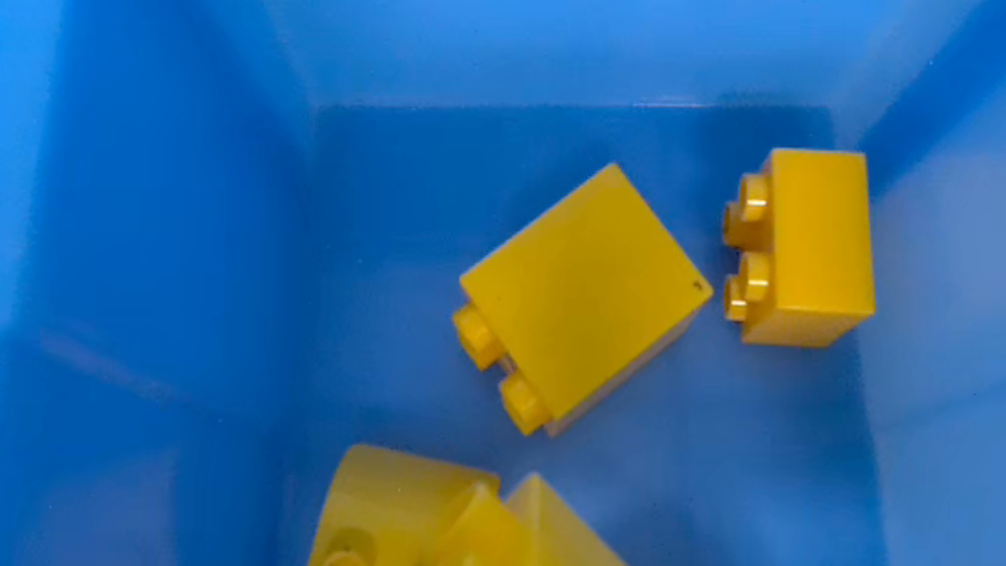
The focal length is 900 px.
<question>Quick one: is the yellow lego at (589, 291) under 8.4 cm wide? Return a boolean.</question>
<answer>true</answer>
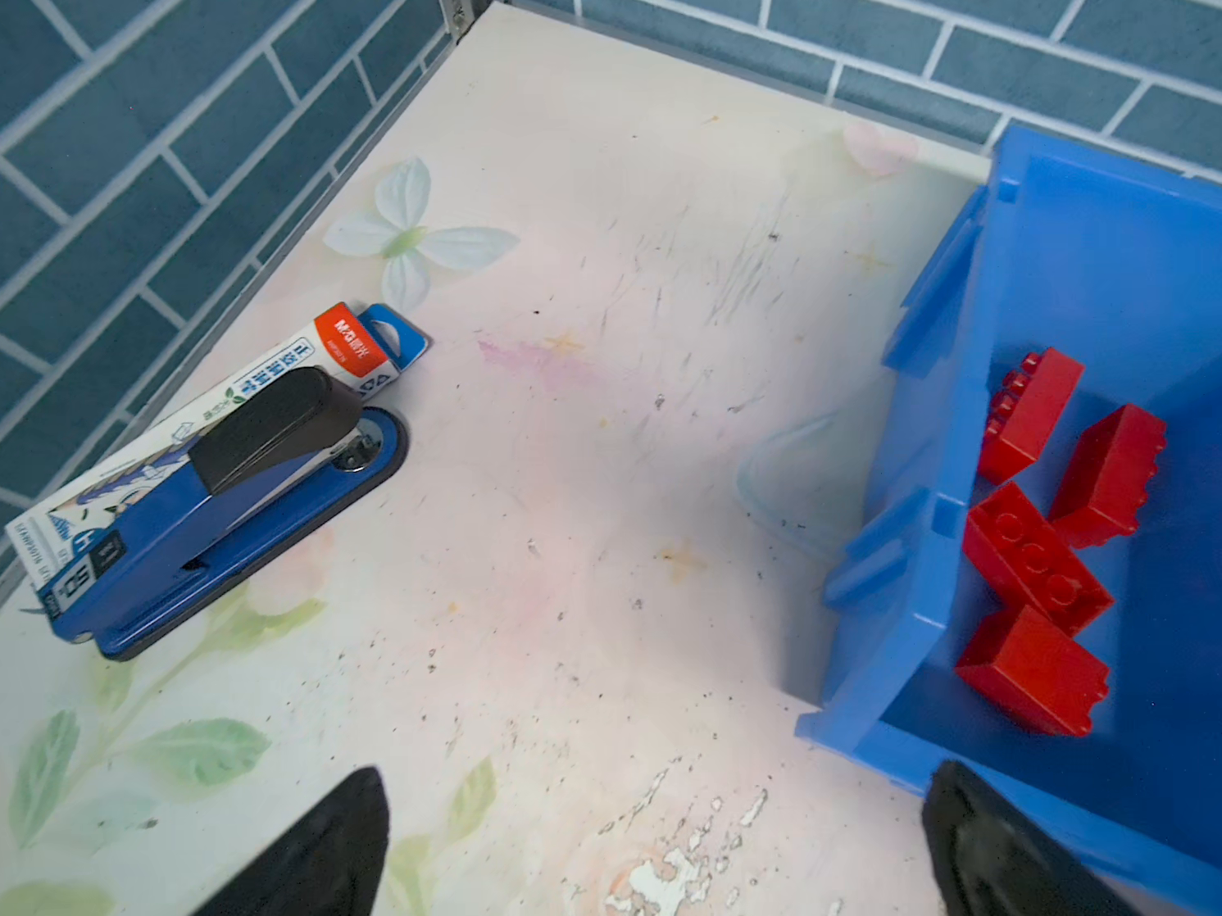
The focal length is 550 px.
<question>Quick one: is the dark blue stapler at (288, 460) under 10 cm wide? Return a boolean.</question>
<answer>true</answer>
